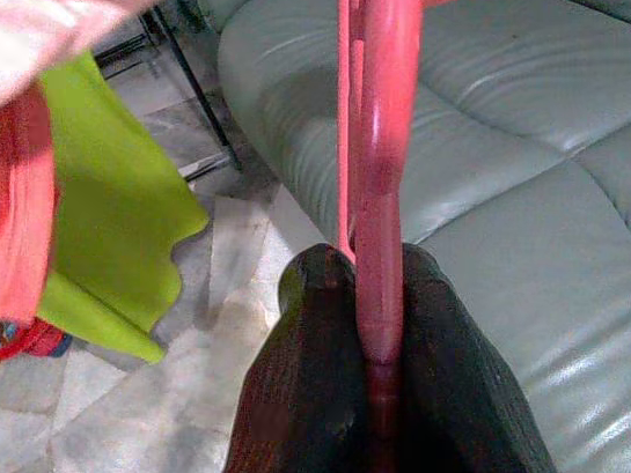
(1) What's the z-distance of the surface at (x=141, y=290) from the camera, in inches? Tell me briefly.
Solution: Maybe 32.5 inches.
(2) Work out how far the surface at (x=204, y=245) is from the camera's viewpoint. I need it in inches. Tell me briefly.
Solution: 40.9 inches or so.
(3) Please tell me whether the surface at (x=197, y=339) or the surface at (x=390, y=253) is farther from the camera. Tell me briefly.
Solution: The surface at (x=197, y=339) is the more distant one.
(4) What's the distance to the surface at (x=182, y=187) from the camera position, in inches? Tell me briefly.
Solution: I'd say 37.0 inches.
